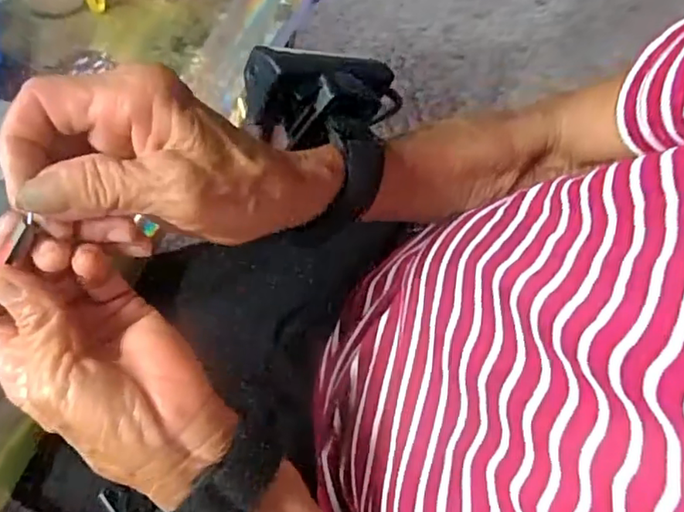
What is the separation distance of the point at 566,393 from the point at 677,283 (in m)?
0.052

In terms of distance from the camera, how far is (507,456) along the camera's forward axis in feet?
0.788

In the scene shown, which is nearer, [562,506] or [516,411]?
[562,506]

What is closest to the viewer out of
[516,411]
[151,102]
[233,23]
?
[151,102]

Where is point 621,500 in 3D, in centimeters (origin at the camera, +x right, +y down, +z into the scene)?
(8.6, 7.8, 19.6)

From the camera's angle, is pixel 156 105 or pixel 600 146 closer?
pixel 156 105

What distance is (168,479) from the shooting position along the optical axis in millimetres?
209

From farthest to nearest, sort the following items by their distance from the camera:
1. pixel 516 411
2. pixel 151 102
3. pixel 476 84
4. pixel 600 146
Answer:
pixel 476 84 > pixel 600 146 > pixel 516 411 > pixel 151 102

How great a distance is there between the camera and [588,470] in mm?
210

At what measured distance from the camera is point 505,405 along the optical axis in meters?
0.251

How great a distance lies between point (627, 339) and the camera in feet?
0.717

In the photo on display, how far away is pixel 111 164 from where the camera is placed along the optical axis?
19.7cm

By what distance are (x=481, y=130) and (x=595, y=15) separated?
1.268 m

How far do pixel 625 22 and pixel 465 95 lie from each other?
0.426 m

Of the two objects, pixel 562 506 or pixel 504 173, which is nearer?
pixel 562 506

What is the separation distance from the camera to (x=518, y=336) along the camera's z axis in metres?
0.258

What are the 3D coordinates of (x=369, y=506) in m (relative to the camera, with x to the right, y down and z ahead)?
(0.013, 0.133, 0.303)

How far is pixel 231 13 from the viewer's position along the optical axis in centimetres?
55.8

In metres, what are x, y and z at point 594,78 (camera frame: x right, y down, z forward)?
(0.498, -0.358, 1.337)

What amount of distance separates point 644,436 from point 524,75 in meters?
1.219

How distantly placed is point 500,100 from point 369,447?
3.595ft

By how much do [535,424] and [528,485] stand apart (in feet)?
0.077

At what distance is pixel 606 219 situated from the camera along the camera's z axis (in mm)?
257
